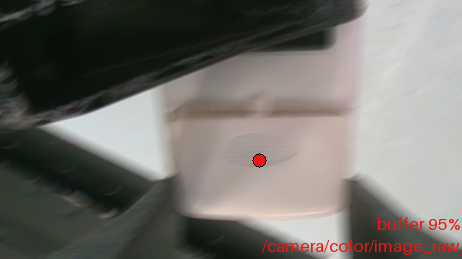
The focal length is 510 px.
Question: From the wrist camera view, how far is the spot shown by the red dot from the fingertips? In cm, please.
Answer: 1.4

